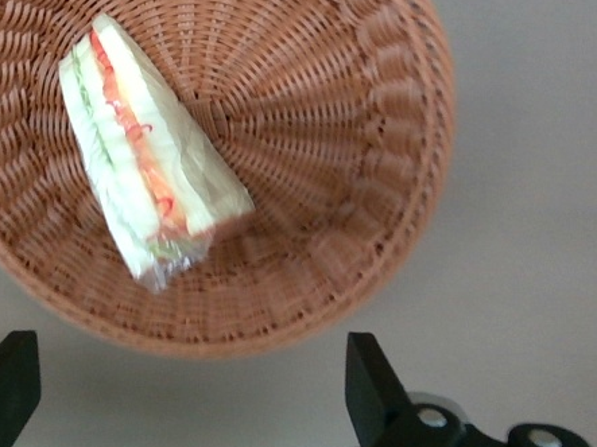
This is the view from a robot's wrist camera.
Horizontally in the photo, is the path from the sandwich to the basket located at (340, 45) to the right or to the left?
right
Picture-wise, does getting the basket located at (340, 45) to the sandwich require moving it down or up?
down
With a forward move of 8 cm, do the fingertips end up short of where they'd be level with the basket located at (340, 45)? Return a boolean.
true
